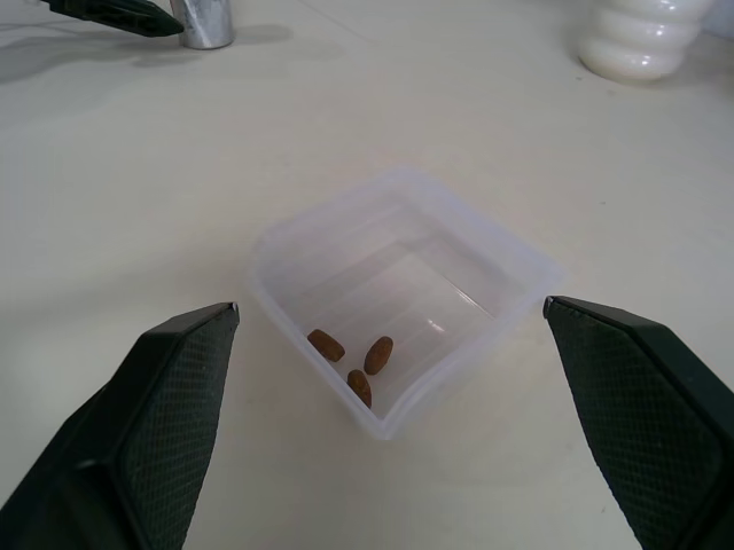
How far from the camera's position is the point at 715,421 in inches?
2.27

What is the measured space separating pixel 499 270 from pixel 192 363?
0.212 meters

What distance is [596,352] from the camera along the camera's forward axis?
0.083 m

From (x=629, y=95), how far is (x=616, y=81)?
32 mm

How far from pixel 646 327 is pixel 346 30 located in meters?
0.499

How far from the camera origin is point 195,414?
77 mm

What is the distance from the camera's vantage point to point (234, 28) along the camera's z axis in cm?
47.7

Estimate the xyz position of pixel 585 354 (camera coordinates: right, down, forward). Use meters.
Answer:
(0.044, 0.016, 0.087)

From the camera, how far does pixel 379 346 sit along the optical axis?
213 millimetres

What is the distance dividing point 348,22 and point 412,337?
423mm

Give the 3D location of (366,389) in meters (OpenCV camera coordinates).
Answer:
(0.004, 0.051, 0.195)

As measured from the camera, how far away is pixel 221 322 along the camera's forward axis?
0.094 meters

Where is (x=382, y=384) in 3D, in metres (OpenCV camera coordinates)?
(0.011, 0.050, 0.200)

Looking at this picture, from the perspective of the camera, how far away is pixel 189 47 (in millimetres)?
432

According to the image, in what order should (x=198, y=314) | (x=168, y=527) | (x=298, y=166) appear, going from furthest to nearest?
1. (x=298, y=166)
2. (x=198, y=314)
3. (x=168, y=527)

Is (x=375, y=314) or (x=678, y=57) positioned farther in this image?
(x=678, y=57)

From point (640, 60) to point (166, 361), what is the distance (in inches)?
20.57

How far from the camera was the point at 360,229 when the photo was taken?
0.274 metres

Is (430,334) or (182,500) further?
(430,334)

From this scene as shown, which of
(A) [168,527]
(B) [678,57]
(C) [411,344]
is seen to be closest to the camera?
(A) [168,527]

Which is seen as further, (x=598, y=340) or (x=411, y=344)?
(x=411, y=344)

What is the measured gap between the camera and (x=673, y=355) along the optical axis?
6.8 cm
